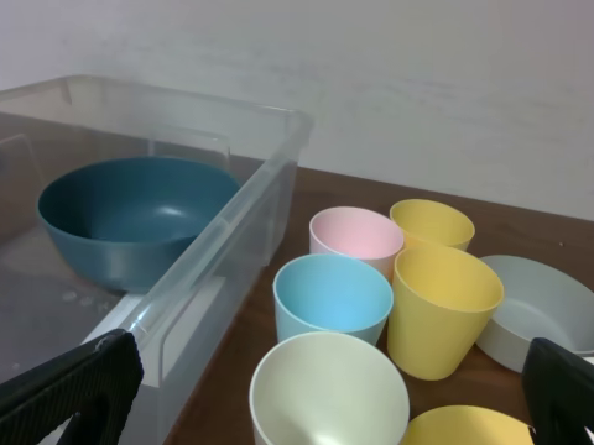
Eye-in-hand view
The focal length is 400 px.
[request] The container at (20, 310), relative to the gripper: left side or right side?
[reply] left
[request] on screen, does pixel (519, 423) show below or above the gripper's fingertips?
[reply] Below
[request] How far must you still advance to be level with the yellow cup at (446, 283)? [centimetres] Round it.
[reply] 20
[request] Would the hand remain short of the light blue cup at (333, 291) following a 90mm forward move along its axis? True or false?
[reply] True
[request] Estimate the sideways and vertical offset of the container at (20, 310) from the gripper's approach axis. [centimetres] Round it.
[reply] 24 left, 12 down
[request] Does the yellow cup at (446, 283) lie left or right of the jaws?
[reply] right
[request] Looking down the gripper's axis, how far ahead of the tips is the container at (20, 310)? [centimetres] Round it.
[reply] 18
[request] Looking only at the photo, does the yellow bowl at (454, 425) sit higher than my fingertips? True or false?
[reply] False
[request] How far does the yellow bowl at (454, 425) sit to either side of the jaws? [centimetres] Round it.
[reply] 7 right
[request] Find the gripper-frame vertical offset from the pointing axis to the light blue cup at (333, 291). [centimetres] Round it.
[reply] 10 down
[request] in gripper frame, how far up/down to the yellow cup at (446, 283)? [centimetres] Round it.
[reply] 11 down
